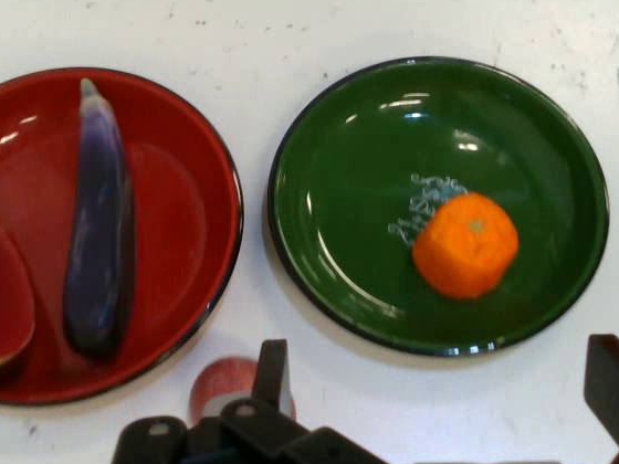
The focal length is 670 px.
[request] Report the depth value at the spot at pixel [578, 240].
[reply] 17.4 inches
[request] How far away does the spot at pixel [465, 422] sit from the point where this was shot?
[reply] 16.3 inches
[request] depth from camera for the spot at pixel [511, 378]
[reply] 16.8 inches
